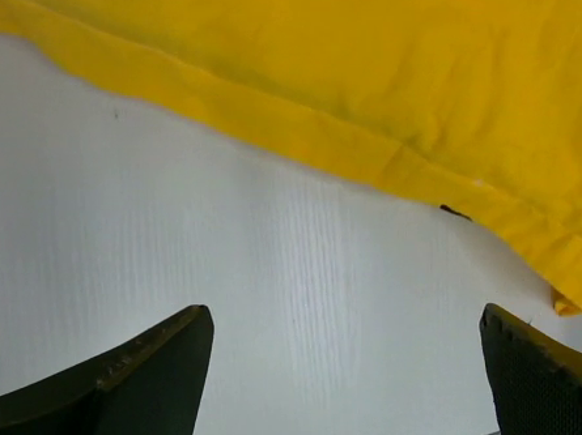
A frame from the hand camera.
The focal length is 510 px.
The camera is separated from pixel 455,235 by 41.2 cm.
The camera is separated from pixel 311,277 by 37.0 cm.
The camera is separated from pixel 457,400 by 41.7 cm.
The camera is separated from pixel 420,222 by 40.0 cm.
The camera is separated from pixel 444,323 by 41.0 cm.
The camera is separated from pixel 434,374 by 40.8 cm.
